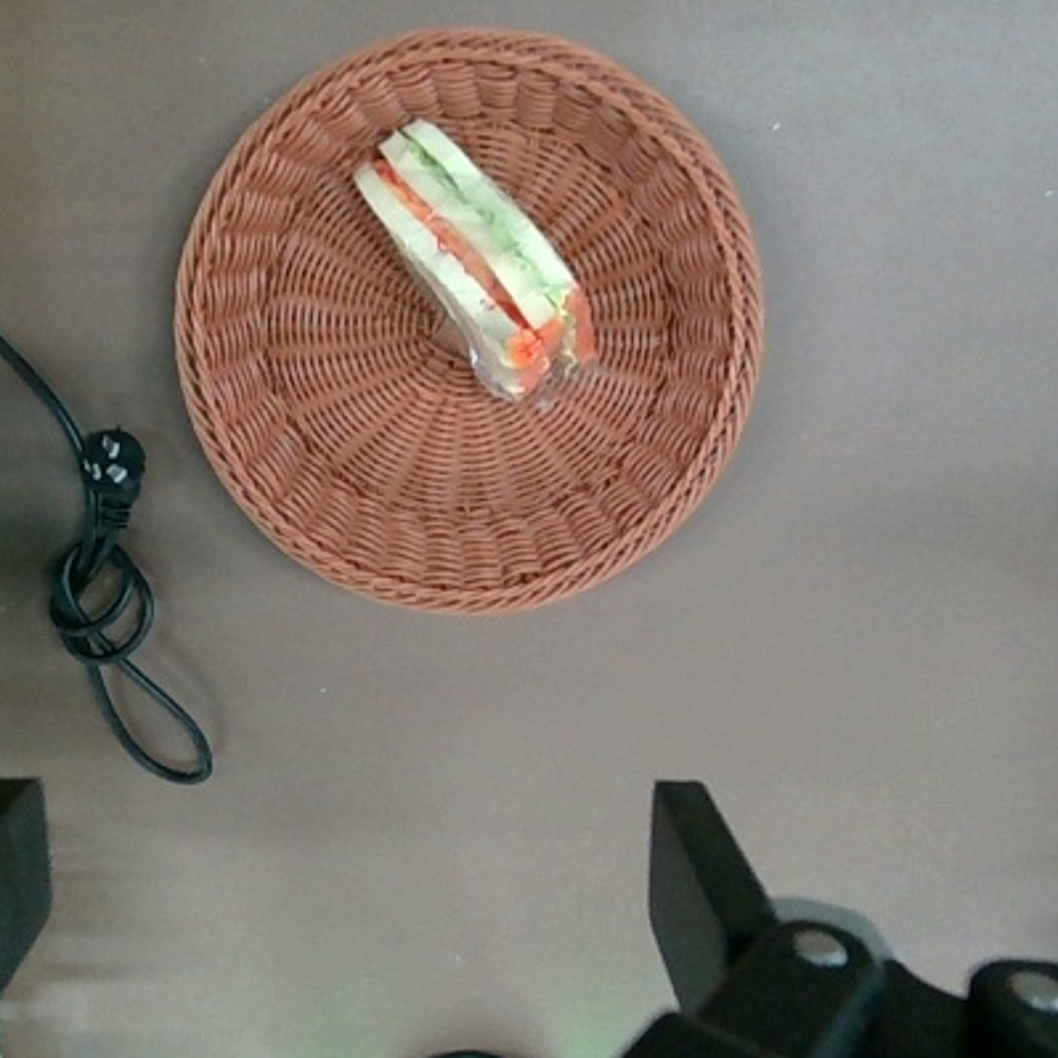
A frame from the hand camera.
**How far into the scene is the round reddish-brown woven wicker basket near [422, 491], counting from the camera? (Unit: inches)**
Approx. 22.7 in.

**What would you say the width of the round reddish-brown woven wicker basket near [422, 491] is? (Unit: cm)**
Approx. 28.9 cm.

